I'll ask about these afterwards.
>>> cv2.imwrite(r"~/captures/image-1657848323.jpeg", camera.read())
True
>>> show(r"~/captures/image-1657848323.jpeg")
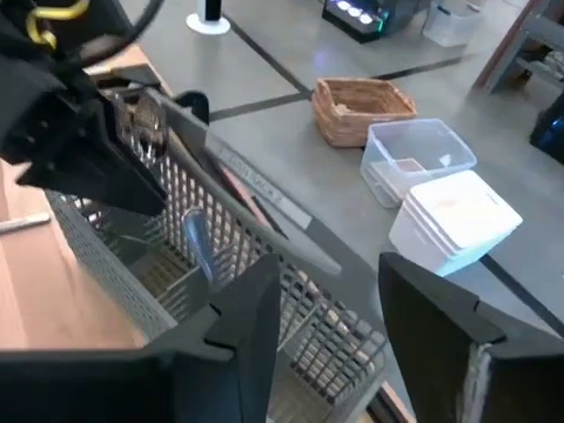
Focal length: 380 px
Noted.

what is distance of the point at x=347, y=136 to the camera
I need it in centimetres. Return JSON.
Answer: {"answer_cm": 190}
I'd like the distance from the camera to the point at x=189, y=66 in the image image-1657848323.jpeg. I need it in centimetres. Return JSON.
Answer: {"answer_cm": 222}
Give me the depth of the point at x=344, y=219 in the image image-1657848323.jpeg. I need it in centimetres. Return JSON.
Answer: {"answer_cm": 165}
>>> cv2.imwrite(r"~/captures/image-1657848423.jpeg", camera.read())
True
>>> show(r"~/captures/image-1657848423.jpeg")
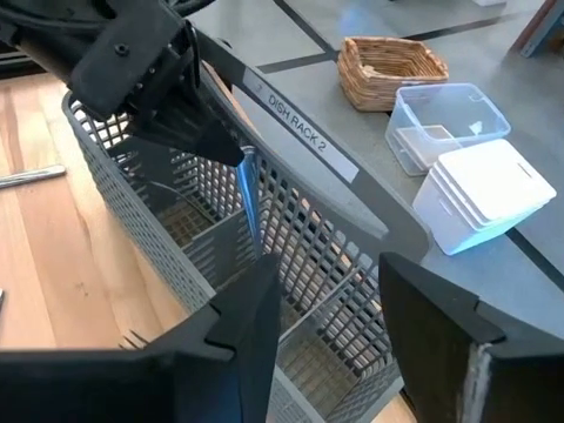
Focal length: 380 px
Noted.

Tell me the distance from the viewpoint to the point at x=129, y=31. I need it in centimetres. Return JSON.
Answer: {"answer_cm": 16}
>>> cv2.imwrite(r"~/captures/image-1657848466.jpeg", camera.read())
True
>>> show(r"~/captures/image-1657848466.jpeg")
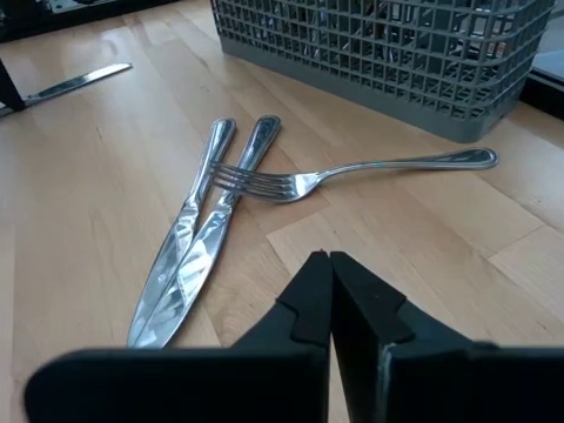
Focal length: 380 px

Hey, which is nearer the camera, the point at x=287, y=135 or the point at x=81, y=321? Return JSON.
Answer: {"answer": "point at x=81, y=321"}
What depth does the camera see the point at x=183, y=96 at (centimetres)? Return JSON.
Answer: {"answer_cm": 37}
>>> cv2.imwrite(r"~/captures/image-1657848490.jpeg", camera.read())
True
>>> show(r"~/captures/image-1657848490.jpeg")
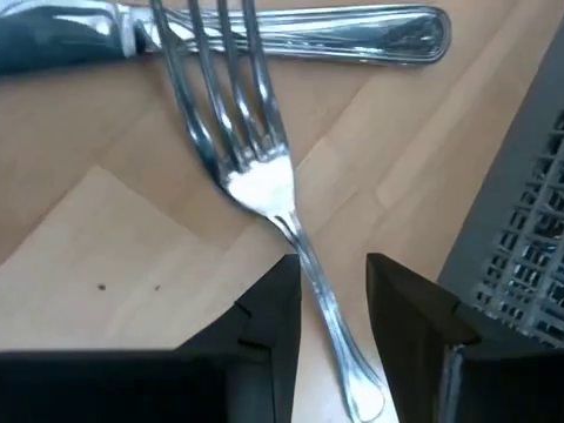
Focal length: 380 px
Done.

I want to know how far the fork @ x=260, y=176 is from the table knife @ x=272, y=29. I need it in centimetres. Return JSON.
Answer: {"answer_cm": 4}
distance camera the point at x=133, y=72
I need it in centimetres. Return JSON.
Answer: {"answer_cm": 10}
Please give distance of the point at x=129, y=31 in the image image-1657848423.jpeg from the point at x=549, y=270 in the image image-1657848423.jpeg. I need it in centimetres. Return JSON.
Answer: {"answer_cm": 180}
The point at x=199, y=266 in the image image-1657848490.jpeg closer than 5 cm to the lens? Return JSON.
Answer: {"answer": false}
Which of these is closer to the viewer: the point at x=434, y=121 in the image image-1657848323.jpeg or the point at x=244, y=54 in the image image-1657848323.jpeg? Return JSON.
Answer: {"answer": "point at x=434, y=121 in the image image-1657848323.jpeg"}
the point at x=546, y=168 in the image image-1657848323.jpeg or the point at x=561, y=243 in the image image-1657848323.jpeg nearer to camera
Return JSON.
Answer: {"answer": "point at x=561, y=243 in the image image-1657848323.jpeg"}
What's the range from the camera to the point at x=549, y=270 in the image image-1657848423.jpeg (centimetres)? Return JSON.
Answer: {"answer_cm": 151}
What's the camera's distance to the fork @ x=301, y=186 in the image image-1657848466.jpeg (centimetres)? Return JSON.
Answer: {"answer_cm": 26}
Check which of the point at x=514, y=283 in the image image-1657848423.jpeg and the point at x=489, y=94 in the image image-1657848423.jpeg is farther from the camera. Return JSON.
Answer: {"answer": "point at x=489, y=94 in the image image-1657848423.jpeg"}
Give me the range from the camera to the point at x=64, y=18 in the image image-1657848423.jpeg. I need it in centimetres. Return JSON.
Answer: {"answer_cm": 20}
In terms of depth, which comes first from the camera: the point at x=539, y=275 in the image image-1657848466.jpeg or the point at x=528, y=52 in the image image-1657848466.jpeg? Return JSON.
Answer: {"answer": "point at x=539, y=275 in the image image-1657848466.jpeg"}
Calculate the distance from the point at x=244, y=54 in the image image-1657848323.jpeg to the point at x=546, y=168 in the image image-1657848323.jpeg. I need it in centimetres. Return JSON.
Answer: {"answer_cm": 197}
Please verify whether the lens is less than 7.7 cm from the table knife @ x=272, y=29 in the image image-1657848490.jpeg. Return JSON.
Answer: {"answer": false}
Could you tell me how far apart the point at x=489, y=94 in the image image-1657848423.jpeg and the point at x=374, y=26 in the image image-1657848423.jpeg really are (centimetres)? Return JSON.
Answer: {"answer_cm": 83}
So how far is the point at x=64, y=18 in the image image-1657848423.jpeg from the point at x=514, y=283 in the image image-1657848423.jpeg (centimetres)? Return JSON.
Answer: {"answer_cm": 165}
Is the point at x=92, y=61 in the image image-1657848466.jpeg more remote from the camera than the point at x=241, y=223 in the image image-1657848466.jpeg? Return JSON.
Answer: {"answer": true}
